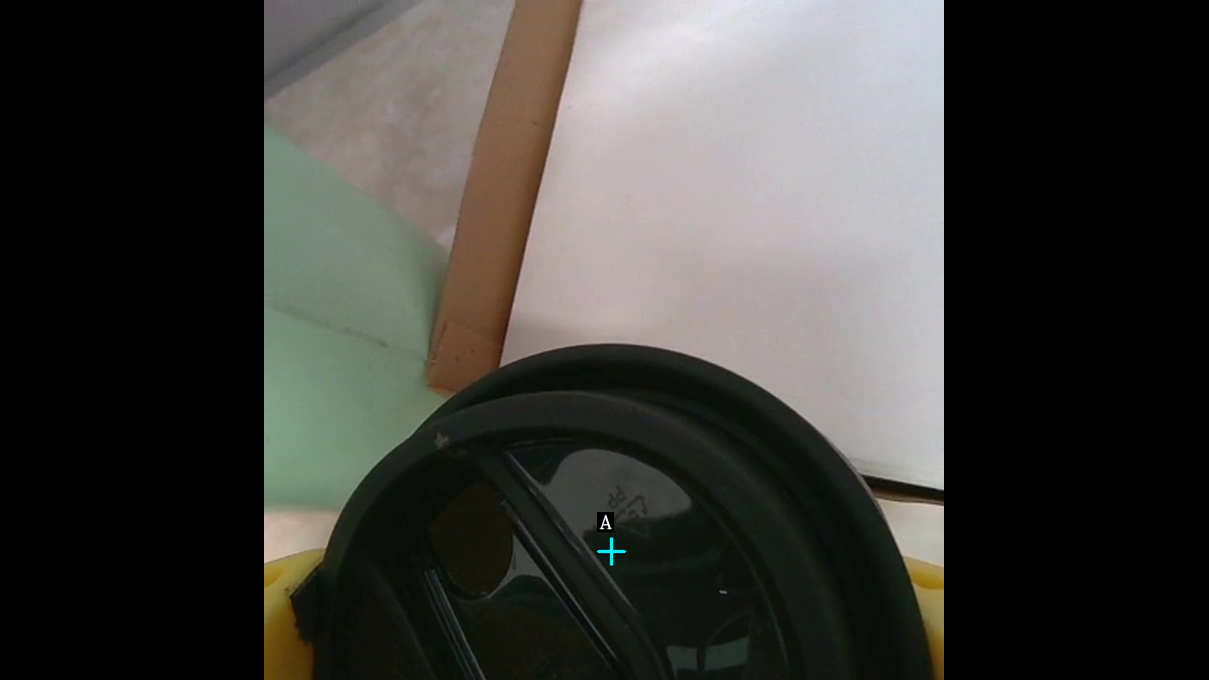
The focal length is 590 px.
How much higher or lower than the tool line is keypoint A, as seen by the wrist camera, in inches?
Up 0.8 inches

